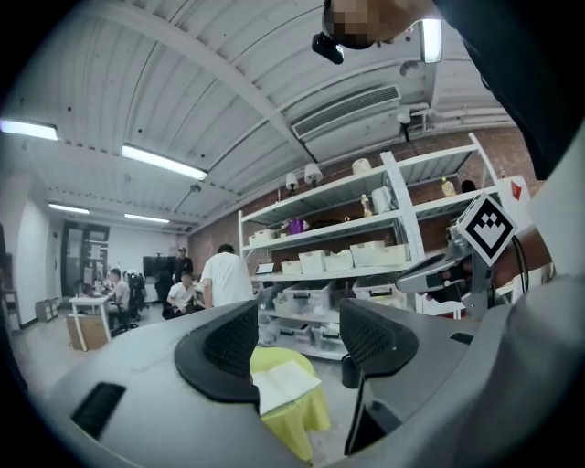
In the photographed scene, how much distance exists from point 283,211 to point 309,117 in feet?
3.951

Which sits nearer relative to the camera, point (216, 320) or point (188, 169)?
point (216, 320)

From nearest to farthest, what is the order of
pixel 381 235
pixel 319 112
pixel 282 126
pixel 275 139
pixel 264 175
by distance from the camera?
pixel 319 112 < pixel 282 126 < pixel 381 235 < pixel 275 139 < pixel 264 175

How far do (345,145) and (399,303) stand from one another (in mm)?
1923

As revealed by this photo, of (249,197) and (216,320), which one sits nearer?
(216,320)

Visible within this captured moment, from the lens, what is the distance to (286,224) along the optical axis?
1653mm

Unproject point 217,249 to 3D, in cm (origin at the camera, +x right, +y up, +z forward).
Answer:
(-217.2, -45.0, 344.6)

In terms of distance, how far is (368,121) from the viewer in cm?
123.3

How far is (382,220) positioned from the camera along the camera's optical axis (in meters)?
1.098

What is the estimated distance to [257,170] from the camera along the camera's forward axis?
247.0 cm

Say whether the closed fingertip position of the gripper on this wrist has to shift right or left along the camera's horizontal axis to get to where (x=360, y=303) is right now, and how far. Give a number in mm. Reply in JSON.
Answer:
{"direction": "right", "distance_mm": 32}

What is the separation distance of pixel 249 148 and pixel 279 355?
2.465m

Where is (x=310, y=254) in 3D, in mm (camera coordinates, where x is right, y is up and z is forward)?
(136, -214, 1386)

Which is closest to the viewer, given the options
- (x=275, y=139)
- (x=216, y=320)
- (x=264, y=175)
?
(x=216, y=320)

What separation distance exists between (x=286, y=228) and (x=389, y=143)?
181.3 centimetres

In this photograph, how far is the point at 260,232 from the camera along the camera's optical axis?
1.735 m

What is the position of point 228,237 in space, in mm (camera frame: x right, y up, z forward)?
(-1719, -93, 3241)

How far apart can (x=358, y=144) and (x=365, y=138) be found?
134 mm

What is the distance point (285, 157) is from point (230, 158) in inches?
36.88

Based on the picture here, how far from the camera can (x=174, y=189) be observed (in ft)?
7.853

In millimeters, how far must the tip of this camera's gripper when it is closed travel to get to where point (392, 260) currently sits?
1117

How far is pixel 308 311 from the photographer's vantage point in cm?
125.8

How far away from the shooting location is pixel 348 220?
1.334 metres

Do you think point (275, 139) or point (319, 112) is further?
point (275, 139)

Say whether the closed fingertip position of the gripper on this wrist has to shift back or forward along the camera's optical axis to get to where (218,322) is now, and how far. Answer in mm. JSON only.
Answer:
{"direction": "back", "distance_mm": 50}

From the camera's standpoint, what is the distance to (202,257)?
151.66 inches

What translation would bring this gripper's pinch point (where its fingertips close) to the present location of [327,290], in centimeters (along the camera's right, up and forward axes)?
(29.2, -50.1, 116.6)
